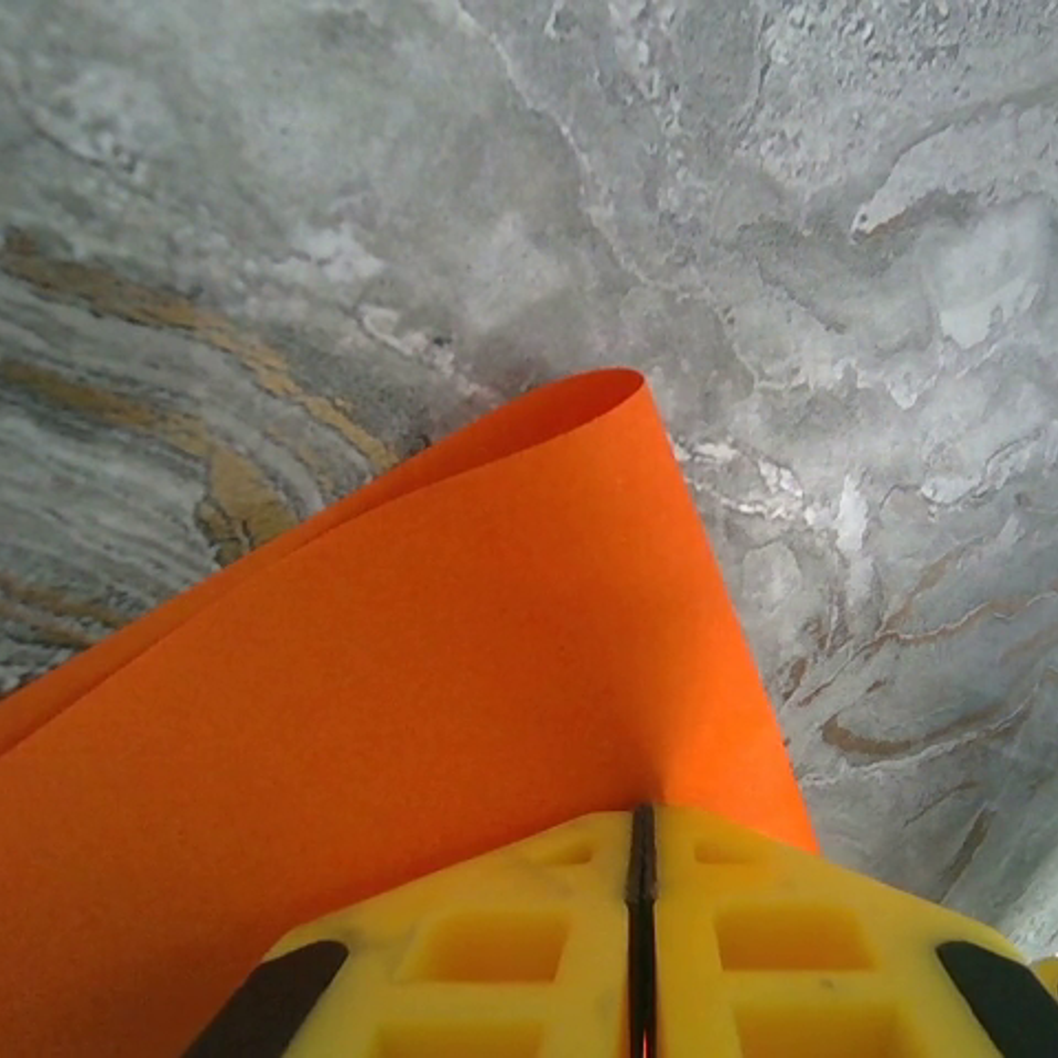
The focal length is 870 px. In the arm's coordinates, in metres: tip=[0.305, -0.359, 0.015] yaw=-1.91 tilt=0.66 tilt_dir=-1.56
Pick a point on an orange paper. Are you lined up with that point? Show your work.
Orange paper: at (492, 651)
Going straight down, the gripper lands at: (631, 848)
Gap right in the image: about -0.017 m
Gap up in the image: about 0.028 m
Image right, in the arm's axes = (cos(yaw), sin(yaw)) = (cos(-1.91), sin(-1.91)) = (-0.333, -0.943)
Image up, in the arm's axes = (-sin(yaw), cos(yaw)) = (0.943, -0.333)
Move = gap right * image right + gap up * image up = -0.017 * (-0.333, -0.943) + 0.028 * (0.943, -0.333) = (0.032, 0.007) m
Goal = tip + move = (0.305, -0.359) + (0.032, 0.007) = (0.337, -0.352) m
Length of the move = sqrt(0.032^2 + 0.007^2) = 0.033 m
Lined up (within 0.02 m)? 0.033 >= 0.02, so no
